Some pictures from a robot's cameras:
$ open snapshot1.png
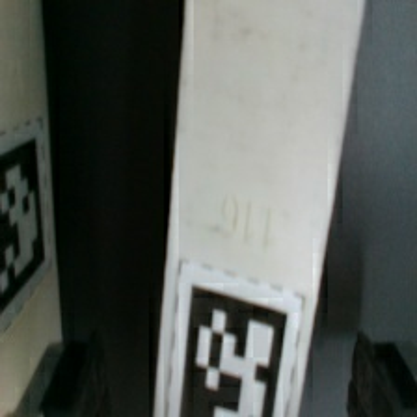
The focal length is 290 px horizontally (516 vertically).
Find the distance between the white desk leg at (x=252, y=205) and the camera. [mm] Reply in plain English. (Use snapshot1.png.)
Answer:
Relative to the camera, the white desk leg at (x=252, y=205) sits at a depth of 56 mm.
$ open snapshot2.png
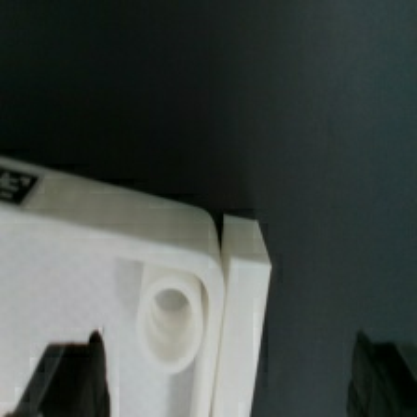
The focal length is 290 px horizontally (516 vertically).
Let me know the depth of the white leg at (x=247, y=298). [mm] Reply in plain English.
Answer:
The white leg at (x=247, y=298) lies at roughly 150 mm from the camera.
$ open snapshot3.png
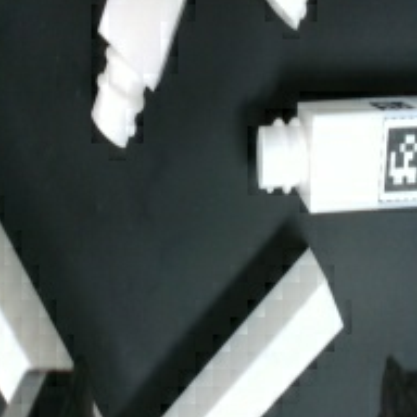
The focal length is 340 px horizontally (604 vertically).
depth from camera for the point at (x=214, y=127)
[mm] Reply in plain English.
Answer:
The point at (x=214, y=127) sits 207 mm from the camera.
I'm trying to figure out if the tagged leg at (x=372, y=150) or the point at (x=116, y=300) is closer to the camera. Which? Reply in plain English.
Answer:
In the depth comparison of the tagged leg at (x=372, y=150) and the point at (x=116, y=300), the closer one is the tagged leg at (x=372, y=150).
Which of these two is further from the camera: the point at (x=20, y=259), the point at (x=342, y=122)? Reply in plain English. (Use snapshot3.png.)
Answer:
Of the two, the point at (x=20, y=259) and the point at (x=342, y=122), the farther is the point at (x=20, y=259).
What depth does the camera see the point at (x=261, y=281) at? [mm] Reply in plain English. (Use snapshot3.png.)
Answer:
The point at (x=261, y=281) appears at a camera distance of 224 mm.
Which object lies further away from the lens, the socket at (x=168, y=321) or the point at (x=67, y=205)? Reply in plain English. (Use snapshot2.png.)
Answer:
Of the socket at (x=168, y=321) and the point at (x=67, y=205), the camera is farther from the socket at (x=168, y=321).
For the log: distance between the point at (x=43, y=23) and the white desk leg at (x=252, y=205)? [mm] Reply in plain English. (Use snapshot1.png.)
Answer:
The vector from the point at (x=43, y=23) to the white desk leg at (x=252, y=205) has a length of 66 mm.
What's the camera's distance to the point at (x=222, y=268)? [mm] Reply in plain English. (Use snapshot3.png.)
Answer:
The range from the camera to the point at (x=222, y=268) is 222 mm.
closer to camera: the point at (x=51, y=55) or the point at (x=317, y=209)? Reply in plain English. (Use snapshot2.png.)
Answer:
Looking at the point at (x=51, y=55) and the point at (x=317, y=209), the camera sits closer to the point at (x=51, y=55).
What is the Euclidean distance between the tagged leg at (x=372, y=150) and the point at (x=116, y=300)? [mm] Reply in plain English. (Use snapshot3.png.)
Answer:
The distance separating the tagged leg at (x=372, y=150) and the point at (x=116, y=300) is roughly 161 mm.
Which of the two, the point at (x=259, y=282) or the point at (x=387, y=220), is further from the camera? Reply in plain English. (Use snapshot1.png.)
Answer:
Seen from the camera, of the point at (x=259, y=282) and the point at (x=387, y=220) the further one is the point at (x=387, y=220).
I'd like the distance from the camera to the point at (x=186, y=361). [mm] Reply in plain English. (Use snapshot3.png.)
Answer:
The depth of the point at (x=186, y=361) is 231 mm.
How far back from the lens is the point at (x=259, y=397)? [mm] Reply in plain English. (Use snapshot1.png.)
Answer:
The point at (x=259, y=397) is at a depth of 64 mm.
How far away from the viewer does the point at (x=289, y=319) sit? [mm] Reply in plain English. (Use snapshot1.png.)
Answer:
The range from the camera to the point at (x=289, y=319) is 60 mm.
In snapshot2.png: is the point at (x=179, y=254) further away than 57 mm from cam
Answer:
Yes
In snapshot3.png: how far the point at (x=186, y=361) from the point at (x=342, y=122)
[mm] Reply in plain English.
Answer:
A straight line from the point at (x=186, y=361) to the point at (x=342, y=122) would be 130 mm long.
